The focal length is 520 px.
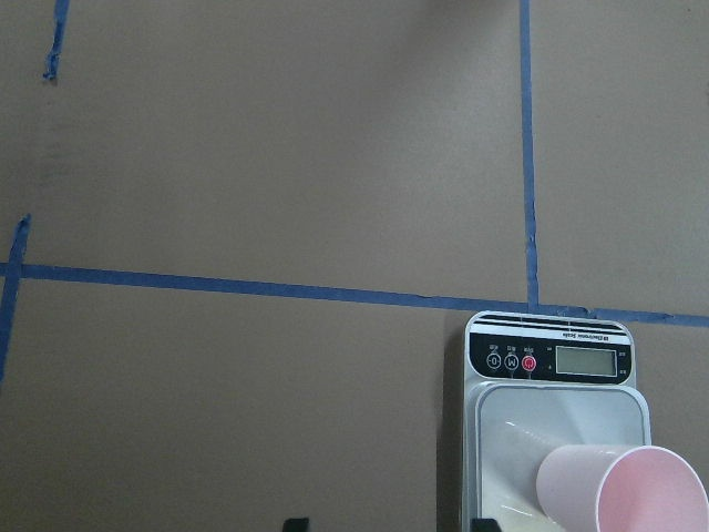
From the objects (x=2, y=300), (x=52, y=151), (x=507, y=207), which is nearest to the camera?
(x=2, y=300)

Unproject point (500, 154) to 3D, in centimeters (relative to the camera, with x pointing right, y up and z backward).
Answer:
(12.9, 10.1, -45.7)

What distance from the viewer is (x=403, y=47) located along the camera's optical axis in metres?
0.46

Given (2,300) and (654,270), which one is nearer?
(2,300)

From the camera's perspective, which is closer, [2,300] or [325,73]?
[2,300]

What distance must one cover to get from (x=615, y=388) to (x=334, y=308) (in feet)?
0.74

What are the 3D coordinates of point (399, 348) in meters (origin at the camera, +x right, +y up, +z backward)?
(0.035, -0.063, -0.409)

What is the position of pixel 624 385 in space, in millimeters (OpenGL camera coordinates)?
(218, -94, -417)

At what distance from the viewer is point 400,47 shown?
45.9 centimetres

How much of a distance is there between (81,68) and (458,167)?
31.6cm

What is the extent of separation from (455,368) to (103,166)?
1.038 feet

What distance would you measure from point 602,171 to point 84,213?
1.443 feet

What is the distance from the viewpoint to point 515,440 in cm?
37.9

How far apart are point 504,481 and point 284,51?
38.4 centimetres

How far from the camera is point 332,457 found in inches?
15.14

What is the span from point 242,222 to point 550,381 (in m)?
0.27

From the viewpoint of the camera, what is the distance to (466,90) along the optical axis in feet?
1.52

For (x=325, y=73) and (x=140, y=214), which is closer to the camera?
(x=140, y=214)

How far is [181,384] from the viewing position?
1.232 ft

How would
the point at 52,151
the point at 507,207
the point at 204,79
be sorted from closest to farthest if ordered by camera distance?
1. the point at 52,151
2. the point at 204,79
3. the point at 507,207

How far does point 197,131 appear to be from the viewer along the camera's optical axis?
0.41 m

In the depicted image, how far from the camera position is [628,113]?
0.49 m

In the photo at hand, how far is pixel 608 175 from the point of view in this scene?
1.550 ft
